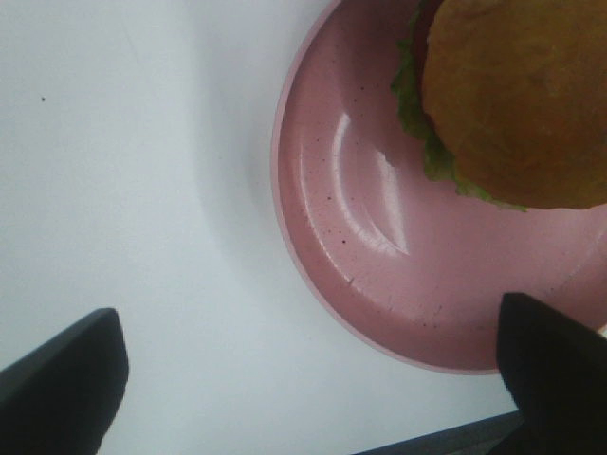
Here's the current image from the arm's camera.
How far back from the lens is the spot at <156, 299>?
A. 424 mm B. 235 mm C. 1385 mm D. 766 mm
B. 235 mm
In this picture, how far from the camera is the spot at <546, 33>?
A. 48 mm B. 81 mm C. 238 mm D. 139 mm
D. 139 mm
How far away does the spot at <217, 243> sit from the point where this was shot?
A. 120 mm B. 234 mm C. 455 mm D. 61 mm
B. 234 mm
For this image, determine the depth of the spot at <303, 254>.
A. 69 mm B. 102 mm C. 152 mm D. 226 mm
D. 226 mm
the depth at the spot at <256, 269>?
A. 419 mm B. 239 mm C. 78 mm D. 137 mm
B. 239 mm
